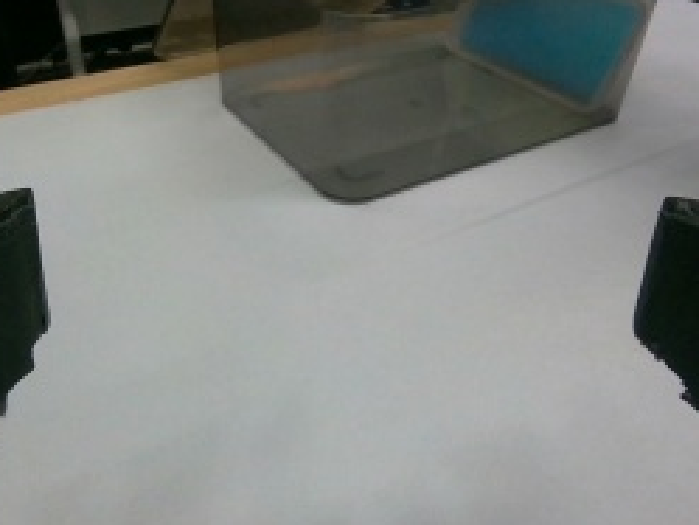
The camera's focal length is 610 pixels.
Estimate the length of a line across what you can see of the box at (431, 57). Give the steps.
Physical size: about 25.5 cm
Edges: (221, 78), (640, 37)
Size in pixels = sqrt((640 - 221)^2 + (78 - 37)^2) = 421 px
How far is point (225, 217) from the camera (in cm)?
31.0
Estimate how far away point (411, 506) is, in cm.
18.2
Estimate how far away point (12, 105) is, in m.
0.453
